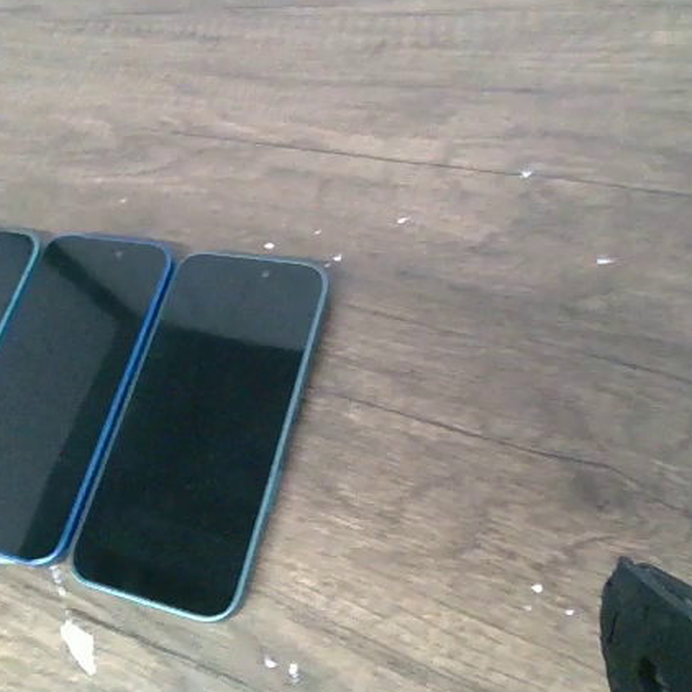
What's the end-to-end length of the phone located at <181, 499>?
approximately 14.6 cm
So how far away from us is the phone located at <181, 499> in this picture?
approximately 24.2 cm
